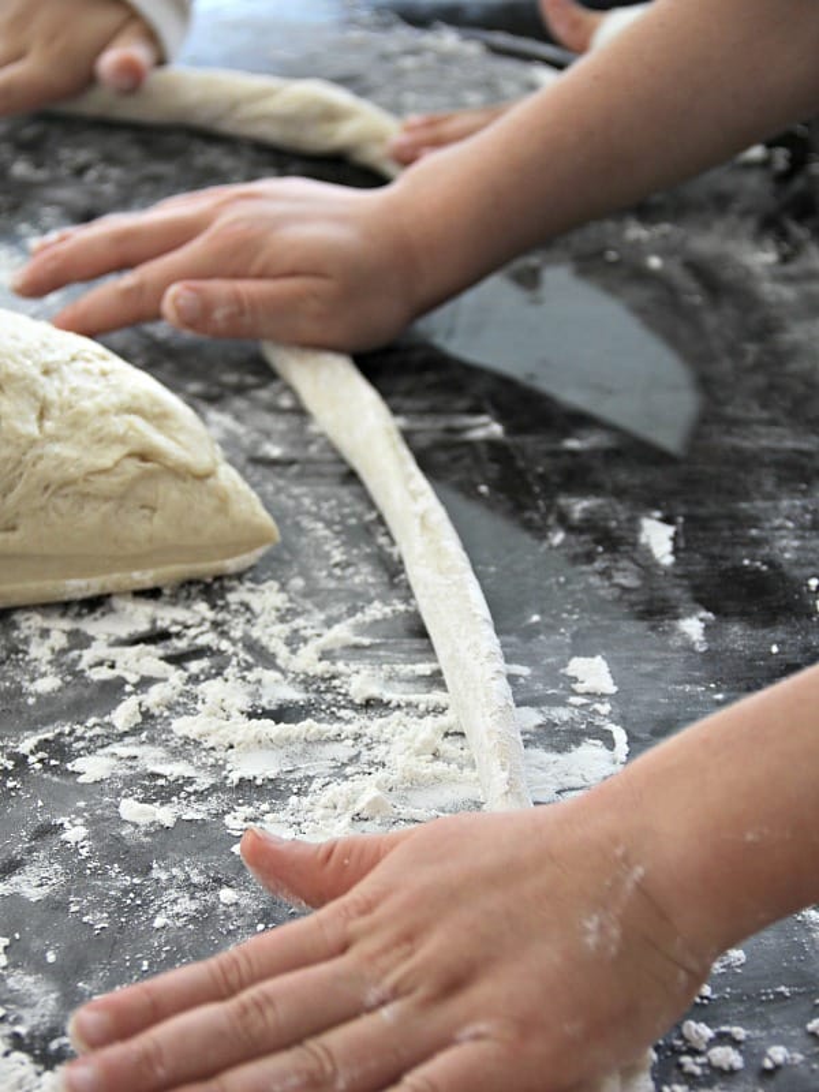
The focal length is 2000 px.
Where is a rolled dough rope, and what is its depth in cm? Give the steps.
Location: (422, 560)
Opposite edges: (315, 351), (528, 801)
Size in pixels = √((528 − 315)² + (801 − 351)²) = 498 px
Real size ≈ 17.0 cm
Distance from the camera = focal length × real size / size in pixels = 2000 × 17.0 / 498 = 68.3 cm
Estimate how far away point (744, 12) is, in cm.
77.9
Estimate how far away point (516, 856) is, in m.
0.52
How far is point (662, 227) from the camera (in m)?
0.93
